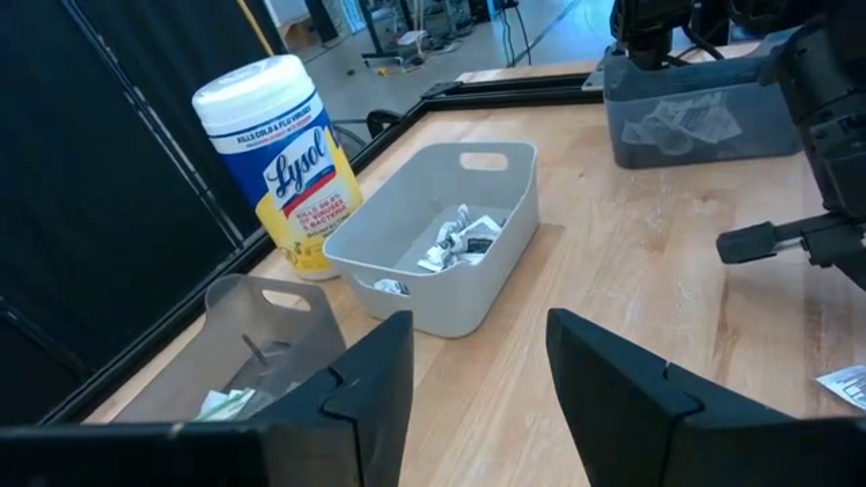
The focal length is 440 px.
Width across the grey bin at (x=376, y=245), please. 21.6 centimeters
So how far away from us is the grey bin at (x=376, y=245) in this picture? 43.8 centimeters
